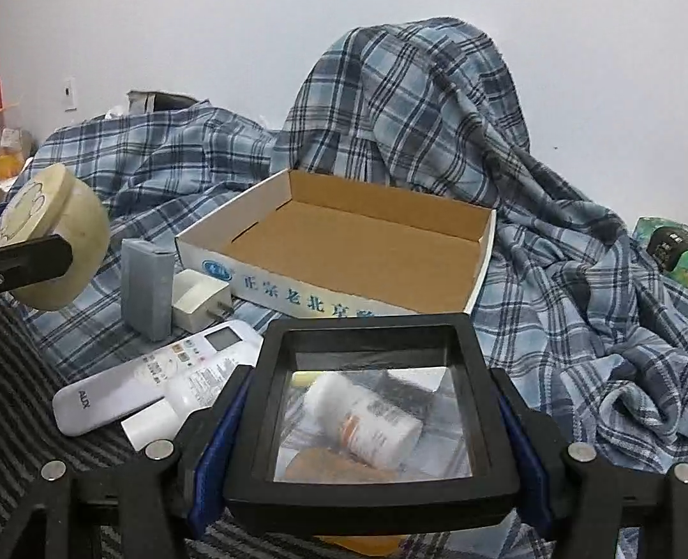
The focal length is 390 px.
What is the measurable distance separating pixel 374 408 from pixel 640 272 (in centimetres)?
31.7

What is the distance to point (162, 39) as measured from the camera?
0.60 metres

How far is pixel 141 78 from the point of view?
672 millimetres

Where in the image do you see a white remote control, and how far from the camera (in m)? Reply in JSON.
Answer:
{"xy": [157, 374], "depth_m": 0.213}

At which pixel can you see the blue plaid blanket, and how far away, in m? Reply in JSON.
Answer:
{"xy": [591, 304], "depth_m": 0.273}

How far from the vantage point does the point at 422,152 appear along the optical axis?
378mm

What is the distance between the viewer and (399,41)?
0.34m

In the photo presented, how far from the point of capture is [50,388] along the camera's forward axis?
0.620 feet

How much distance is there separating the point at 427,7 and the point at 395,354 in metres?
0.49

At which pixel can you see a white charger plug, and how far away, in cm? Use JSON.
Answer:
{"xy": [198, 300], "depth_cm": 27.5}

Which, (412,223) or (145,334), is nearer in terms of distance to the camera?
(145,334)

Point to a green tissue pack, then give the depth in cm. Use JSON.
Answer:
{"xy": [687, 253], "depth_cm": 30.1}

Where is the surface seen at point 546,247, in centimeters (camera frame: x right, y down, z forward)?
(19.3, -3.0, 34.0)

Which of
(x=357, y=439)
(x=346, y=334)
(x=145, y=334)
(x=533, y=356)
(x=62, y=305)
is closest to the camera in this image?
(x=357, y=439)

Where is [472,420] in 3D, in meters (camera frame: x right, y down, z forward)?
(0.032, 0.036, 0.092)

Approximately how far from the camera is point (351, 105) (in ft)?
1.29

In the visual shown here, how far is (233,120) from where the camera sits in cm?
50.2

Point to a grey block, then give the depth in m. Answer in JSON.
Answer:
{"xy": [147, 288], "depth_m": 0.251}

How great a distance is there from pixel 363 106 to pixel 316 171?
0.301 feet

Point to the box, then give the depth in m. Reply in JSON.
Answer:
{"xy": [367, 253], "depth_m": 0.372}

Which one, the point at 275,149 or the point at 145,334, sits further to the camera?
the point at 275,149

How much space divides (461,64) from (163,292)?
33.7 centimetres

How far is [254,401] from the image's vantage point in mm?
99
